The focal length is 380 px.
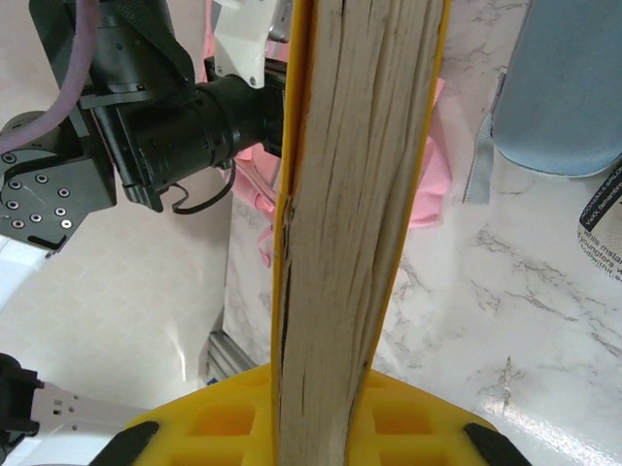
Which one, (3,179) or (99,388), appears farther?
(99,388)

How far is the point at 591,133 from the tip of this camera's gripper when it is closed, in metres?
0.195

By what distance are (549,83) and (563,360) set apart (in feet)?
0.547

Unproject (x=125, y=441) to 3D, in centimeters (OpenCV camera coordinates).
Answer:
(-2.9, 3.2, 5.8)

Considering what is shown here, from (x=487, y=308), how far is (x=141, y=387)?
736 millimetres

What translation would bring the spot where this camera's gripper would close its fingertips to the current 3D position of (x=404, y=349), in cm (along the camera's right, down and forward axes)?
(8.5, 6.7, 25.6)

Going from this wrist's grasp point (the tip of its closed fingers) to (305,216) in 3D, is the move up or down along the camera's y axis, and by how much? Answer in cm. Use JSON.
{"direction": "up", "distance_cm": 3.9}

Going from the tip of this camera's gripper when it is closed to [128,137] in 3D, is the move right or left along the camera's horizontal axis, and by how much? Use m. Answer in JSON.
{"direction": "left", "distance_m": 0.114}

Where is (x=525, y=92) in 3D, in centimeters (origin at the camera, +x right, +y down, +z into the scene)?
(12.6, -8.4, 22.2)

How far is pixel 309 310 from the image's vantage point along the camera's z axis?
0.054m

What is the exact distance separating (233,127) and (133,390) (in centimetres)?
69.8

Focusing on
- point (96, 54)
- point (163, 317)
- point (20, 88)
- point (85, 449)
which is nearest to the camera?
point (96, 54)

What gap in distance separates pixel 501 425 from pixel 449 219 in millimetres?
155

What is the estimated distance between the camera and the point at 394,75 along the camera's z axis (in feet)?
0.157

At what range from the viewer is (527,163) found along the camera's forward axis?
225 millimetres

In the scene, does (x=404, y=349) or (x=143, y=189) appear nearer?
(x=143, y=189)

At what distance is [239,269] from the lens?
70.9cm

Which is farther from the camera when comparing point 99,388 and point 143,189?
point 99,388

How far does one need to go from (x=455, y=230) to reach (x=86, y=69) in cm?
27.4

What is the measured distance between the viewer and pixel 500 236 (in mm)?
274

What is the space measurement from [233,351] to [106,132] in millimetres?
566

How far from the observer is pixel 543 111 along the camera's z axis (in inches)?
8.36

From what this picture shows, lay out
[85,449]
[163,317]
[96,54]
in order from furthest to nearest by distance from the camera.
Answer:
[163,317] > [85,449] > [96,54]

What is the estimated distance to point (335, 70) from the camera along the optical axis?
0.047 m

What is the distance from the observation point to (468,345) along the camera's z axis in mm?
293

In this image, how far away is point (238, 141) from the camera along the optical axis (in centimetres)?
28.8

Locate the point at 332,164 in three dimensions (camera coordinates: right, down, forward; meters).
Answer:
(0.003, -0.009, 0.050)
